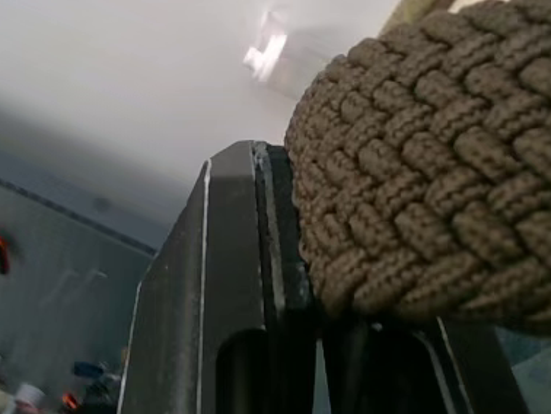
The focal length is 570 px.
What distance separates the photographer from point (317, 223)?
0.064 m

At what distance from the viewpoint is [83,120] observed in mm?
952

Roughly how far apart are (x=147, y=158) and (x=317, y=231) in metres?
0.960

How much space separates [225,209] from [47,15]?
2.840 ft

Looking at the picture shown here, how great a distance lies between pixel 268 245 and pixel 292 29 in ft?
2.446

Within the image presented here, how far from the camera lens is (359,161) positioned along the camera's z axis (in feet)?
0.207

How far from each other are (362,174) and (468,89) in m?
0.014

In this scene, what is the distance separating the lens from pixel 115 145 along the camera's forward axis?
0.980m

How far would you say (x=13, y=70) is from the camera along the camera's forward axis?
899 mm

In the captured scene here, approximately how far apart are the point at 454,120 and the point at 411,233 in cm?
1.3

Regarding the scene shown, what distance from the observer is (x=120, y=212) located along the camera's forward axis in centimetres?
100.6

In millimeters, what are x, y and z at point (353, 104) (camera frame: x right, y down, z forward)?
(9, -12, 65)

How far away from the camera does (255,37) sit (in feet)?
2.582

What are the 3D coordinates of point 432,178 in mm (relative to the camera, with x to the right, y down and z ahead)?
(16, -3, 59)

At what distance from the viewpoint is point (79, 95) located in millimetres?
913

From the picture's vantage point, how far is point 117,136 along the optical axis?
0.965 metres

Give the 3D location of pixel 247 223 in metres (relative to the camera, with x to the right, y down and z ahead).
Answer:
(-0.003, 0.002, 0.065)
